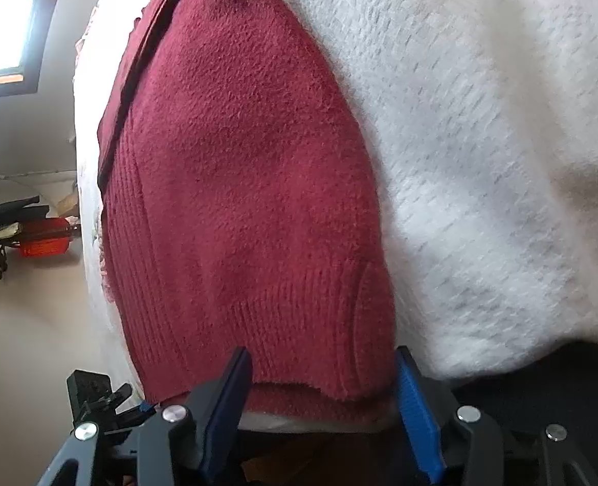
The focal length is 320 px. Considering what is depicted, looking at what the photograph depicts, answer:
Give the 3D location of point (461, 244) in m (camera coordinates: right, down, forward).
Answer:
(0.054, 0.000, 0.096)

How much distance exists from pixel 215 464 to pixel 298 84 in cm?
16.5

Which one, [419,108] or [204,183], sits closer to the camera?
[419,108]

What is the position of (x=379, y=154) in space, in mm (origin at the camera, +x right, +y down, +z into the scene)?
(32, -36, 121)

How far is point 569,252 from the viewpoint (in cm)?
6.9

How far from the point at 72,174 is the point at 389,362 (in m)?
3.253

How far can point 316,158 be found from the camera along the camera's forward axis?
14.5 centimetres

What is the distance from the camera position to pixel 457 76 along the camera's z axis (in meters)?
0.092

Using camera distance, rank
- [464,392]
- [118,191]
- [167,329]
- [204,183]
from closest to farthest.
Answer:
[464,392] < [204,183] < [167,329] < [118,191]

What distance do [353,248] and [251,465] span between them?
52.0 centimetres

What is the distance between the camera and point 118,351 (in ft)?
1.994

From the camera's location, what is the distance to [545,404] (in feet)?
0.231

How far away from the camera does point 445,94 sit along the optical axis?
9.7 centimetres

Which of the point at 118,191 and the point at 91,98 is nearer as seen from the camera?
the point at 118,191

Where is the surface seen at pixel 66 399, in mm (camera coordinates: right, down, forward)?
(-1743, 1060, 1607)

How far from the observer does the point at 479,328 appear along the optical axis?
0.307 feet

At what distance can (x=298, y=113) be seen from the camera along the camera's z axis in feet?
0.499

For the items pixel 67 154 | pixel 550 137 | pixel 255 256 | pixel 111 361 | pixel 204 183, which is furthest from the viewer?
pixel 67 154

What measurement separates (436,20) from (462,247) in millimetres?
92

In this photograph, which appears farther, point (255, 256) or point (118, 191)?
point (118, 191)

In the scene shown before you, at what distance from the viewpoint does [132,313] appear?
405 millimetres

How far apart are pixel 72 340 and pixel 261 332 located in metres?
2.486

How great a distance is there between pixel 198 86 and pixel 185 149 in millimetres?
53
